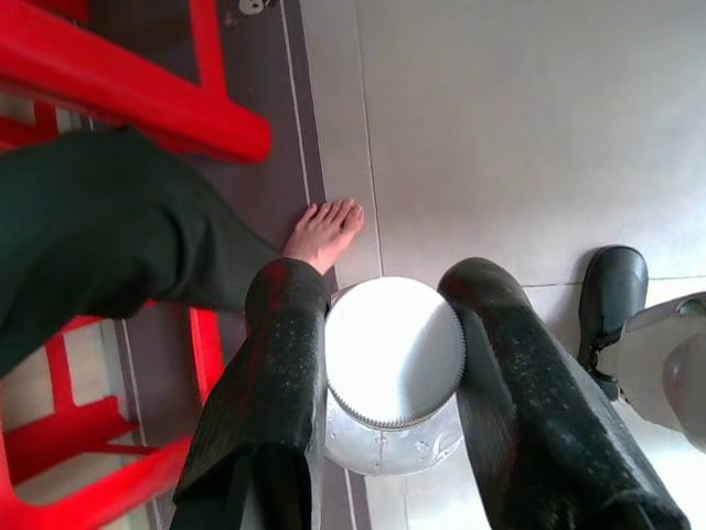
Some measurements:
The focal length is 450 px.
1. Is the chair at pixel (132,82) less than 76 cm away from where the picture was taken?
Yep.
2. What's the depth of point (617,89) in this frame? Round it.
56 cm.
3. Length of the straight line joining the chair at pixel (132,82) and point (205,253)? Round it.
25 cm.
